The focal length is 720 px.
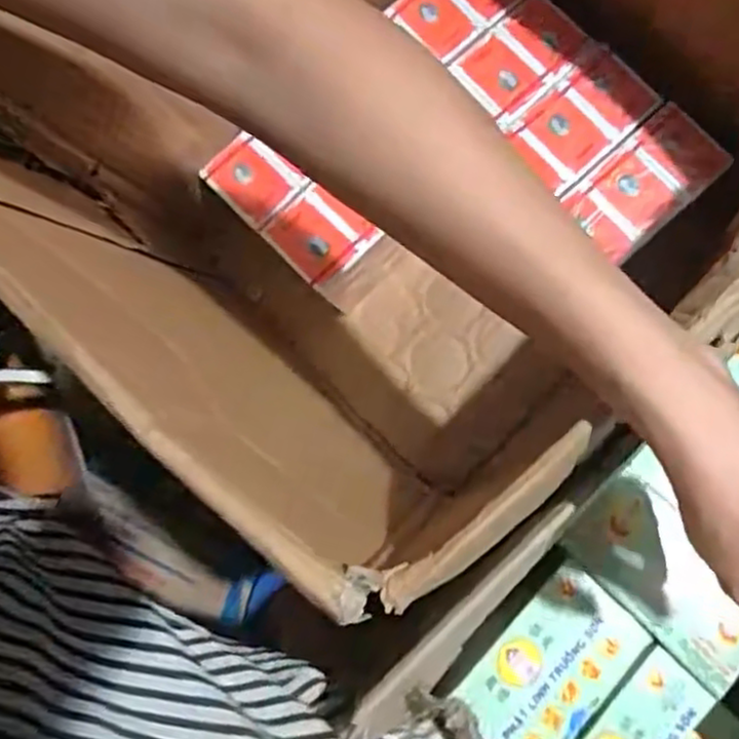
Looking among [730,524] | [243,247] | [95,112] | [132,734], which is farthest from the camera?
[243,247]

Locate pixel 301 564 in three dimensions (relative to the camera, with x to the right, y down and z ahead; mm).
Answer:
(-23, 72, 291)

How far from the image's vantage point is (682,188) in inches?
17.67

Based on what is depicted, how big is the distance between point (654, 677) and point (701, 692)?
0.030m

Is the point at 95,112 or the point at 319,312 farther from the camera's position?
the point at 319,312

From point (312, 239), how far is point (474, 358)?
0.153 meters

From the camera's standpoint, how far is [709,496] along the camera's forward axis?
23.3 cm

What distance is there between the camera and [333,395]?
573 mm

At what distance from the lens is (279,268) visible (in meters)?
0.578

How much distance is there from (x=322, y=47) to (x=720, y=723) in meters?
0.442

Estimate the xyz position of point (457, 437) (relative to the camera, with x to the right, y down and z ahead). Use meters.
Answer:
(0.069, 0.051, 0.552)

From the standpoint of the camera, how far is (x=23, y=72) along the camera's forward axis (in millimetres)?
396

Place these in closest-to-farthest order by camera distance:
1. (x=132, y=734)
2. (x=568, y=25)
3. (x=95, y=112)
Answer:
(x=132, y=734) → (x=95, y=112) → (x=568, y=25)

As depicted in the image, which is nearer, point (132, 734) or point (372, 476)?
point (132, 734)

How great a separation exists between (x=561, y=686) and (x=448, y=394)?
0.216 m

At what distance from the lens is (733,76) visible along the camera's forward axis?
40.1 cm

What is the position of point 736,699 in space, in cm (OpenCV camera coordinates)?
(22.8, 20.5, 43.0)

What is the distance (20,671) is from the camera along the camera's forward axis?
14.75 inches

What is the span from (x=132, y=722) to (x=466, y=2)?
0.484 m

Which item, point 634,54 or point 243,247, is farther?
point 243,247

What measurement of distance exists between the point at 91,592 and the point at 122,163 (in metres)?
0.248

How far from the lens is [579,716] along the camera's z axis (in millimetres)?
448

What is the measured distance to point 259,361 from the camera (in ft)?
1.773
